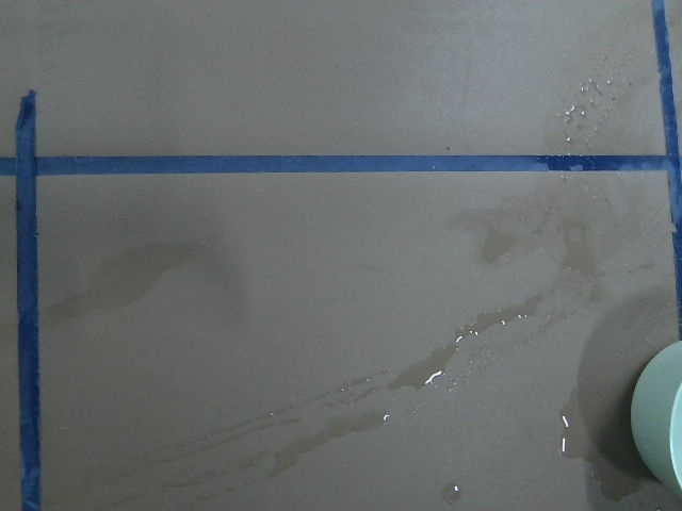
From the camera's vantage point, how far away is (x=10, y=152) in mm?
264

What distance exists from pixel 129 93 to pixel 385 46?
0.15m

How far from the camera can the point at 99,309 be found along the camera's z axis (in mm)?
268

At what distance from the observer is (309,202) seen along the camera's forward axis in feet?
0.95

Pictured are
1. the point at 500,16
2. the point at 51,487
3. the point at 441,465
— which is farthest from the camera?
the point at 500,16

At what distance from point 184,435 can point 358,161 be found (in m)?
0.18

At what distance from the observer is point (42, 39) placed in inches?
10.61

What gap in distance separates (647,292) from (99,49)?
0.36 metres

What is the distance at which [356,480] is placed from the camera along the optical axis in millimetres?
286

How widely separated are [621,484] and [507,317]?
5.17 inches

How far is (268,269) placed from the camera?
284 millimetres

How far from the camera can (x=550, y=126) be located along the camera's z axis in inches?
12.47

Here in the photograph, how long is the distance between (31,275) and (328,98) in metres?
0.19

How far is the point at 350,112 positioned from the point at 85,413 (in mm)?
224

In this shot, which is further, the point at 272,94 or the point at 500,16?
the point at 500,16

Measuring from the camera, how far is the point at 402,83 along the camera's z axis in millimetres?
302

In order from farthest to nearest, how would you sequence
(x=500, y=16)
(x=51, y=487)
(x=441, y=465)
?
(x=500, y=16)
(x=441, y=465)
(x=51, y=487)

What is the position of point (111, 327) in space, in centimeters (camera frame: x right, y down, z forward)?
(-12.5, 3.7, 26.8)

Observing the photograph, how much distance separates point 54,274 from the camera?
0.27 m

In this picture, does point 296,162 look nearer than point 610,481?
Yes

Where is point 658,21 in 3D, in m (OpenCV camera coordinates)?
(0.215, -0.161, 0.334)

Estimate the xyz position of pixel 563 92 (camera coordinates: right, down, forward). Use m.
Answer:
(0.143, -0.108, 0.320)

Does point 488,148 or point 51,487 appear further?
point 488,148
